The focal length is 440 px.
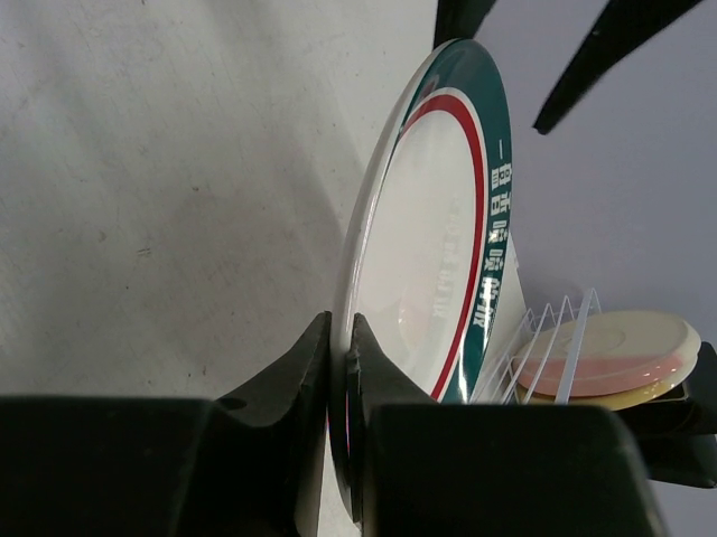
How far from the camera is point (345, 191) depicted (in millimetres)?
333

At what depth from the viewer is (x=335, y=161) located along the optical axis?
0.327 meters

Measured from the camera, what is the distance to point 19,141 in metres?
0.168

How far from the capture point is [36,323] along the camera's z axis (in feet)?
0.549

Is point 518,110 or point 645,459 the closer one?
point 645,459

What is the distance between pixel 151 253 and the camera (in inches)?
8.17

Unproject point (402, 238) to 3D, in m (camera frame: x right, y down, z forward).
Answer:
(0.019, -0.016, 0.189)

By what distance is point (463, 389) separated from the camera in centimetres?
25.5

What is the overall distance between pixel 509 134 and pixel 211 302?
180 mm

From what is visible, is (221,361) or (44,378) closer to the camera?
(44,378)

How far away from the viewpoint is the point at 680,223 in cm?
56.1

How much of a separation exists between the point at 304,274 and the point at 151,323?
107 millimetres

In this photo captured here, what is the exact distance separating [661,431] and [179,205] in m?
0.507

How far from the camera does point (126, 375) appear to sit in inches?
7.58

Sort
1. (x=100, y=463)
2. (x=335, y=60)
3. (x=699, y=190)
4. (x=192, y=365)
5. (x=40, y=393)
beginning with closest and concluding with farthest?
(x=100, y=463)
(x=40, y=393)
(x=192, y=365)
(x=335, y=60)
(x=699, y=190)

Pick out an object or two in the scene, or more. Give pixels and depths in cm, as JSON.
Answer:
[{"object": "pink-cream plate", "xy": [611, 352], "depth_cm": 50.4}]

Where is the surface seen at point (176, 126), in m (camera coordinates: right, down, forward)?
(-0.094, -0.076, 0.224)

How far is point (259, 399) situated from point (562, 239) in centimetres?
66.1
